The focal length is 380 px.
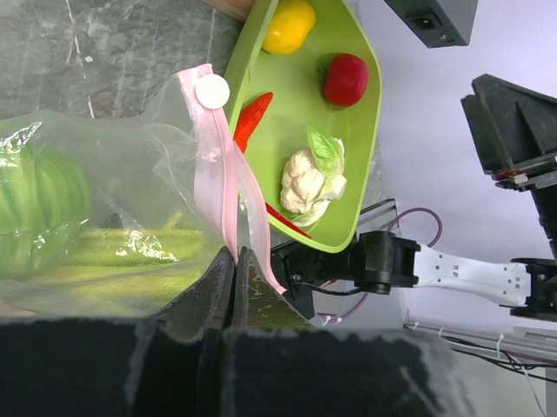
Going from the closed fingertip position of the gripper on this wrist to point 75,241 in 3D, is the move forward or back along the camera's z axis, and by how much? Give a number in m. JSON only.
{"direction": "forward", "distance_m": 0.164}

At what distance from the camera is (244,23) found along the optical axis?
52.5 cm

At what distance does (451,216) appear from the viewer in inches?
30.33

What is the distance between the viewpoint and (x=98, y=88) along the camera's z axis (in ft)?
1.208

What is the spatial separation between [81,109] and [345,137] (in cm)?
42.4

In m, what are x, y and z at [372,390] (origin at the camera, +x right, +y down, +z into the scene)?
(0.008, 0.015, 0.031)

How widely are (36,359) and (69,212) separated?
0.324m

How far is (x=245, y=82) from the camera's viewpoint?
1.318 feet

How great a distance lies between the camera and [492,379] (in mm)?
789

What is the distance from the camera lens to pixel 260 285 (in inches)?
3.98

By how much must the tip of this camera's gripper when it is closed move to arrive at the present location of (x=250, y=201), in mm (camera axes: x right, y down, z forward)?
(3, -21, 16)

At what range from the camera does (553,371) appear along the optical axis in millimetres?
697

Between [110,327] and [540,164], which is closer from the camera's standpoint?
[110,327]

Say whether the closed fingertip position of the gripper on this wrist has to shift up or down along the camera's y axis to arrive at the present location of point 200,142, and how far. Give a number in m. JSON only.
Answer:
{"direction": "up", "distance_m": 0.048}

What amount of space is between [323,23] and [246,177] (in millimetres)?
510

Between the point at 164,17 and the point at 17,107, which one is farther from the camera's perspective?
the point at 164,17

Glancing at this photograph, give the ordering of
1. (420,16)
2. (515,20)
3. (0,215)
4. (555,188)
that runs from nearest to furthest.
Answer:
(0,215) → (555,188) → (420,16) → (515,20)

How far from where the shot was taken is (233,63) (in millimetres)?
450

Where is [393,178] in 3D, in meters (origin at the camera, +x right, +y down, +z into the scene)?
(0.248, -0.065, 0.829)

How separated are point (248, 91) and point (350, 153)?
0.689 ft

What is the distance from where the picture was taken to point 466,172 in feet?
2.412

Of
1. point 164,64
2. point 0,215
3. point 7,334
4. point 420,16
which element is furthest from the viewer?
point 164,64

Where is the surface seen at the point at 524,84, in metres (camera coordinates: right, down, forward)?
(0.410, -0.207, 0.649)

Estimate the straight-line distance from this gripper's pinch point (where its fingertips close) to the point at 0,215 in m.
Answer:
0.246

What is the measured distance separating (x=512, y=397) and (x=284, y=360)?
948mm

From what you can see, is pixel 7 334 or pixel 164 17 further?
pixel 164 17
